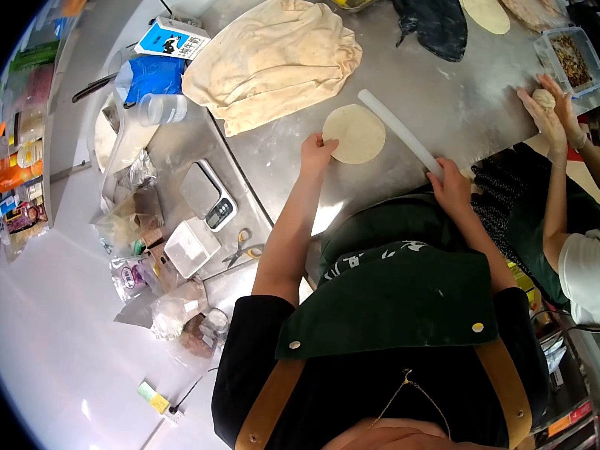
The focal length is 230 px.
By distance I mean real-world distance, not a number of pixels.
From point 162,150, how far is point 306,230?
63.3 centimetres

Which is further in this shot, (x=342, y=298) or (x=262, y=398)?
(x=342, y=298)

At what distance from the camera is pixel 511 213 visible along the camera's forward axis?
1.807 ft

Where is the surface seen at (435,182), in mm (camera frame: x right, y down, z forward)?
(273, -87, 407)

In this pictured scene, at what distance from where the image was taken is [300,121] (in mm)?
510

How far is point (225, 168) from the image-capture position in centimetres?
62.5

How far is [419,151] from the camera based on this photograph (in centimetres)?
40.9

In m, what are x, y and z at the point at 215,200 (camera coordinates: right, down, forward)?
(-0.243, -0.071, 0.637)

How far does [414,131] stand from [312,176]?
0.808 ft

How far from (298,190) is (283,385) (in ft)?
1.053

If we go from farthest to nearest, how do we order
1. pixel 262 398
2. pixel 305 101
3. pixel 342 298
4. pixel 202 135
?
pixel 202 135, pixel 305 101, pixel 342 298, pixel 262 398

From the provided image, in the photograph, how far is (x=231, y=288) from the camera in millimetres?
816

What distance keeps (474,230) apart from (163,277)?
0.980 metres

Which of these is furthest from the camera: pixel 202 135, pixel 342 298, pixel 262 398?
pixel 202 135

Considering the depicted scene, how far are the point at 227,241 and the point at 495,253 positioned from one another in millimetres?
726

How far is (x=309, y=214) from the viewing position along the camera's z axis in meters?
0.424

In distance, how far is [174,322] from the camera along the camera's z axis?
806 mm

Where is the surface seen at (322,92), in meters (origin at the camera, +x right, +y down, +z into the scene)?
(0.044, -0.291, 0.447)

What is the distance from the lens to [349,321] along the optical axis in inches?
8.40

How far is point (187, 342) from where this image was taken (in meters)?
0.843

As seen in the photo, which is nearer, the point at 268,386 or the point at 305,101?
the point at 268,386

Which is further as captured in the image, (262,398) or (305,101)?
(305,101)

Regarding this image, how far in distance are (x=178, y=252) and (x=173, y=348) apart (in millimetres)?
415
